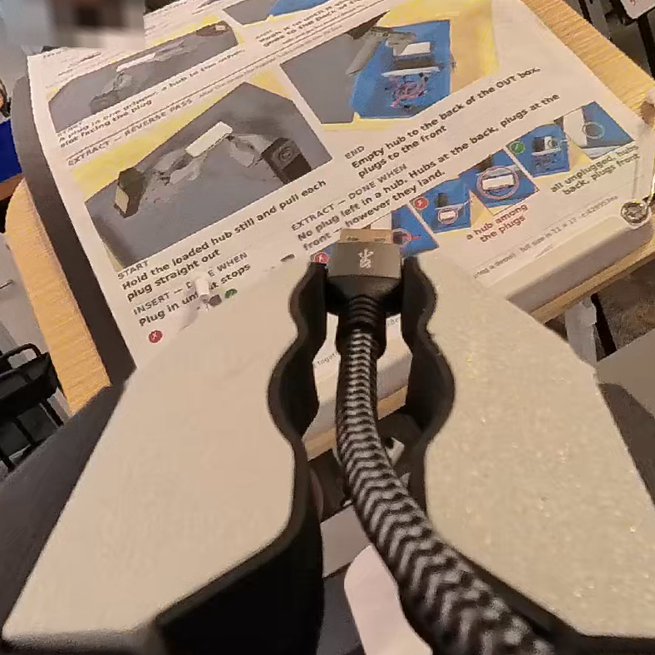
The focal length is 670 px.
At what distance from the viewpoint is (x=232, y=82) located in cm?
38.9

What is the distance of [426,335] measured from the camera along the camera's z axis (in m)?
0.10

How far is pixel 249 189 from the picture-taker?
1.158ft

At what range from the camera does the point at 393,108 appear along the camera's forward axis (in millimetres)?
359

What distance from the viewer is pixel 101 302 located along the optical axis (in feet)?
1.11
